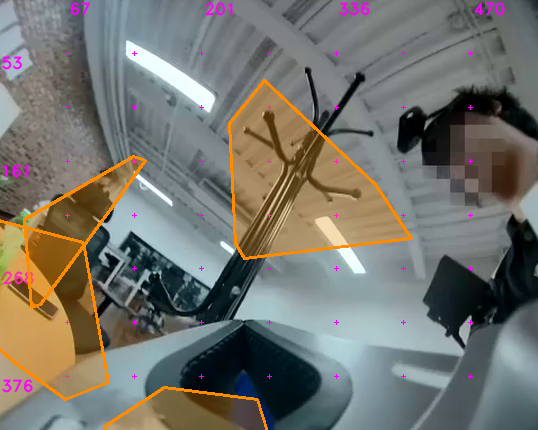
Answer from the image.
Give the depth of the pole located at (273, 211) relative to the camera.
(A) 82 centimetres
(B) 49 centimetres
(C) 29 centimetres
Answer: (C) 29 centimetres
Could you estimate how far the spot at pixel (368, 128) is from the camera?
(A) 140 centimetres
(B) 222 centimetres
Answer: (A) 140 centimetres
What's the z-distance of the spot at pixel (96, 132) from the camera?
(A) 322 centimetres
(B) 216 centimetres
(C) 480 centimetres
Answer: (B) 216 centimetres
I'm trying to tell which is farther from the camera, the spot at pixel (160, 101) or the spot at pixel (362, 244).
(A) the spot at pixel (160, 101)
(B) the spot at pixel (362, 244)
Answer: (B) the spot at pixel (362, 244)
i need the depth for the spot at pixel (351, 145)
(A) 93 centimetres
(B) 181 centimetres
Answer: (B) 181 centimetres
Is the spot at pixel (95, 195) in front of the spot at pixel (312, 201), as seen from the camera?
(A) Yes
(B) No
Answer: (A) Yes
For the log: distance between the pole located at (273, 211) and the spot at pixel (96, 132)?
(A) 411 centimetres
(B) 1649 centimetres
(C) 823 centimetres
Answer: (A) 411 centimetres
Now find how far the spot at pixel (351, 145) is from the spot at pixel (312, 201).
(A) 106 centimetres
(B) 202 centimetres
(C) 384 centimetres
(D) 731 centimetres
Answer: (A) 106 centimetres
